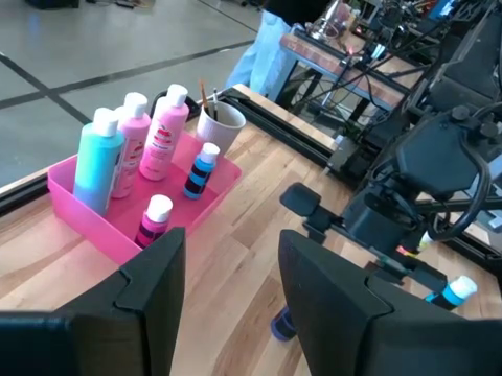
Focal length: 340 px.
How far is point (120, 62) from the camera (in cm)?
283.1
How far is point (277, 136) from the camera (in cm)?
84.3
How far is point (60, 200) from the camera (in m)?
0.429
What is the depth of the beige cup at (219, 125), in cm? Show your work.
Real size: about 7.3 cm
Endpoints: (201, 113), (236, 137)
Size in pixels = sqrt((236 - 201)^2 + (137 - 113)^2) = 42 px
Distance = focal length * real size / size in pixels = 340 * 7.3 / 42 = 59.1 cm
